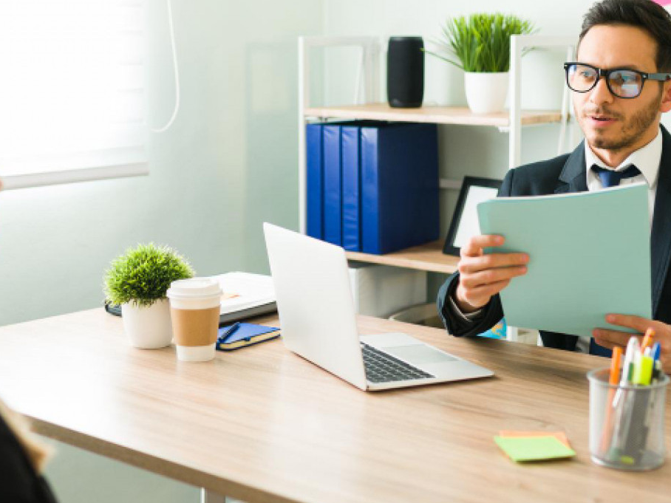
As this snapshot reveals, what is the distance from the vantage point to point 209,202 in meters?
3.20

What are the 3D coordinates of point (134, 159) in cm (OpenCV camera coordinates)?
(-53, -24, 292)

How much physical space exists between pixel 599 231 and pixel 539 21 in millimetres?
1467

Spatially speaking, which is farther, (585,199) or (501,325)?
(501,325)

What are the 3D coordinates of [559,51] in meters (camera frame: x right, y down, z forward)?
(0.58, -0.52, 2.95)

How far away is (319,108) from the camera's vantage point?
3.07m

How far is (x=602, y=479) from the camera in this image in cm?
137

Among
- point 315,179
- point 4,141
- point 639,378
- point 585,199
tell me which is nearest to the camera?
point 639,378

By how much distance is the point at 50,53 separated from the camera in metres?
2.68

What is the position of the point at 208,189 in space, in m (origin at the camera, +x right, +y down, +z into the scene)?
(-0.37, -0.18, 3.19)

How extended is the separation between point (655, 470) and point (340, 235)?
1.73m

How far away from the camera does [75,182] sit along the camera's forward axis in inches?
110

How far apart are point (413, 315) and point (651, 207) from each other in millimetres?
1204

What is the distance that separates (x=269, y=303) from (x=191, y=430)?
0.68 metres

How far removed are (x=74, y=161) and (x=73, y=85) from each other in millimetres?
190

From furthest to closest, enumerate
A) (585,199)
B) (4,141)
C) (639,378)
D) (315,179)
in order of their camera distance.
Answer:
(315,179) → (4,141) → (585,199) → (639,378)

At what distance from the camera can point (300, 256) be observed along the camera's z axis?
1.79 meters

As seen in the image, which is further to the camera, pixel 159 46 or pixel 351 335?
pixel 159 46

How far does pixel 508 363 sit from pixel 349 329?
1.11ft

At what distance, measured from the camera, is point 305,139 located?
10.1 feet

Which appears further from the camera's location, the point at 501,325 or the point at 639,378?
the point at 501,325

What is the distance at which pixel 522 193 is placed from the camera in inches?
89.2

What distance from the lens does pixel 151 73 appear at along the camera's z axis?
117 inches
